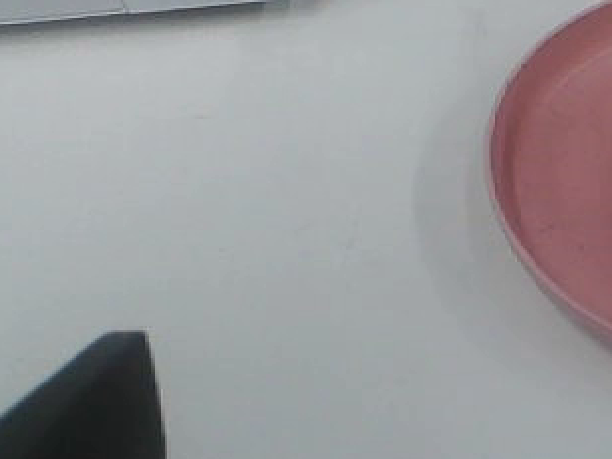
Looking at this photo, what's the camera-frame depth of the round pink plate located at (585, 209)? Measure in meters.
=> Approx. 0.416 m
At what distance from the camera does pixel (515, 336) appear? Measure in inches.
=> Approx. 15.6 in
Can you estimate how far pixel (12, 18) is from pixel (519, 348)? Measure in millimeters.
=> Approx. 344 mm
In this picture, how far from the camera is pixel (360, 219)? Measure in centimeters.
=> Approx. 44.8 cm
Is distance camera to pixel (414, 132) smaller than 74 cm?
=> Yes
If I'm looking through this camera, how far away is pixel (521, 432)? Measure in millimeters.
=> Approx. 373 mm
